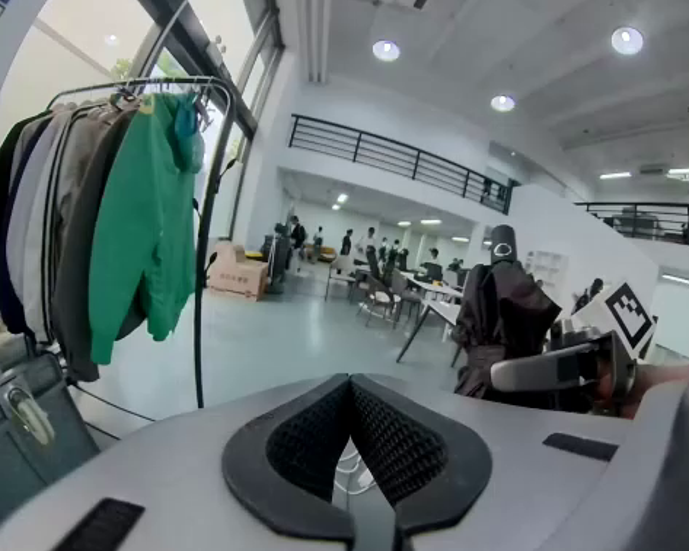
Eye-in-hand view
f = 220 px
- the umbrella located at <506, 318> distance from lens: 16.8 cm
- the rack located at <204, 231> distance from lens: 58.7 cm
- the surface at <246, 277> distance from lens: 299.1 cm
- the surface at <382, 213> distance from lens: 532.4 cm
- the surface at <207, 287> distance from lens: 293.0 cm
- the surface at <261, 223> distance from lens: 424.7 cm
